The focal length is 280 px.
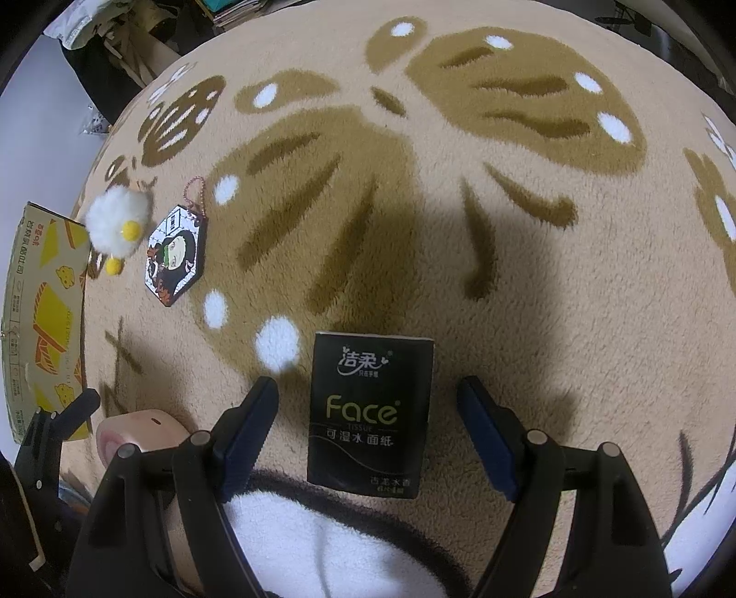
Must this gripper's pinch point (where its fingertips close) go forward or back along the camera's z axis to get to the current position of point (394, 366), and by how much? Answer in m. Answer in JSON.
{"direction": "back", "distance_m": 0.030}

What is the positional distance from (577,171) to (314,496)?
21.4cm

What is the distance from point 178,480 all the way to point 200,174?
7.62 inches

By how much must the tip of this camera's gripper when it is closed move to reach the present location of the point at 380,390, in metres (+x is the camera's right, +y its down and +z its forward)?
(0.003, -0.006, -0.031)

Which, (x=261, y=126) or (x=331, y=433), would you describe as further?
(x=261, y=126)

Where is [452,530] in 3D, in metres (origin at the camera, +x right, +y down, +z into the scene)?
(0.040, 0.108, 0.099)

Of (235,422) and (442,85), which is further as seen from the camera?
(442,85)

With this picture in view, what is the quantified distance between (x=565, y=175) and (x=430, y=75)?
10.2cm

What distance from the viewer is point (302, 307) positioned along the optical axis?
132mm

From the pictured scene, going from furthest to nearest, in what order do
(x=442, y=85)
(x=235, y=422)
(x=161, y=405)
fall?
(x=161, y=405)
(x=442, y=85)
(x=235, y=422)

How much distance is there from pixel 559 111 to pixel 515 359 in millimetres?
148

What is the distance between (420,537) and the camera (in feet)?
0.335

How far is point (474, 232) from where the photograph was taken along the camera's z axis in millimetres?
115

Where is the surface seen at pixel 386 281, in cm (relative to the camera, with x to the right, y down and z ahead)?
(0.8, -1.0, 12.3)

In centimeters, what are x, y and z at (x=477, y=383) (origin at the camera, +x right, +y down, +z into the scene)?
(4.2, 3.0, 9.9)

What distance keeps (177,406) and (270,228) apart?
0.129 meters

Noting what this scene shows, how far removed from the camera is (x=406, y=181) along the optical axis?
126 mm

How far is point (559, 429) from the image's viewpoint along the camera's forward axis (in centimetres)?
9.5

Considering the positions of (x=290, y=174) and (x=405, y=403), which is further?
(x=290, y=174)

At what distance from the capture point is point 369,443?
0.096 m

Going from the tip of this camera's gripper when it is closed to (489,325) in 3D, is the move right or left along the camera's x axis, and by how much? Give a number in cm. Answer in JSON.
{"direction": "right", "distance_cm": 4.9}

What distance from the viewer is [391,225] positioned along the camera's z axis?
0.125 m

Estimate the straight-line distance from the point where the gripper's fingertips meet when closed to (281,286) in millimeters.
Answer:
64

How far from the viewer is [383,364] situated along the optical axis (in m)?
0.100

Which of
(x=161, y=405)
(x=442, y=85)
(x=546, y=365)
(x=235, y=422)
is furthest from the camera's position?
(x=161, y=405)

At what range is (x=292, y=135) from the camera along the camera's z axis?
0.147 m

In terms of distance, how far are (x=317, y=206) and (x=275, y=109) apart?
0.095 m
